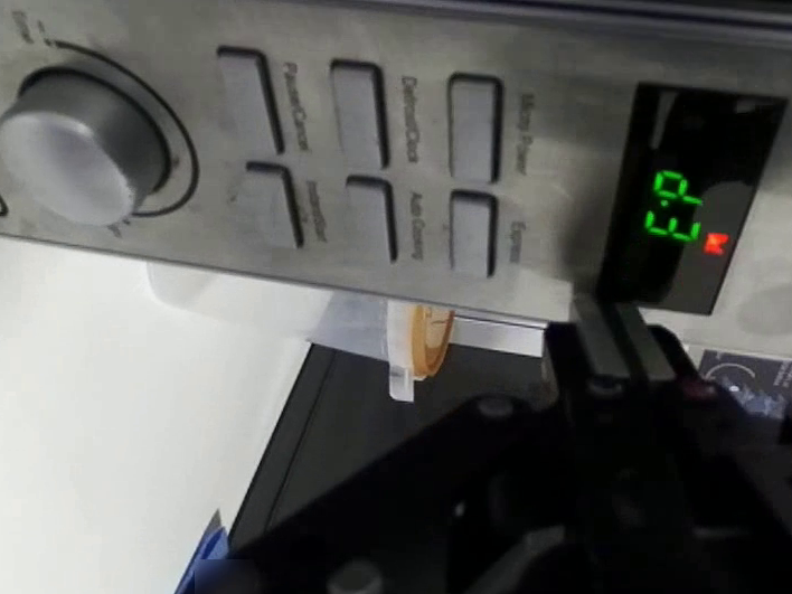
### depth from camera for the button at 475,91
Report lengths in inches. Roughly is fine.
6 inches

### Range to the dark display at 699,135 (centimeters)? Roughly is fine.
14 centimeters

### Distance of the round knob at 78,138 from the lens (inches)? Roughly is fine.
6 inches

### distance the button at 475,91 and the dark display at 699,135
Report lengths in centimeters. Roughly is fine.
4 centimeters

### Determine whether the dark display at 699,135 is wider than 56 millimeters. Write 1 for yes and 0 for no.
0

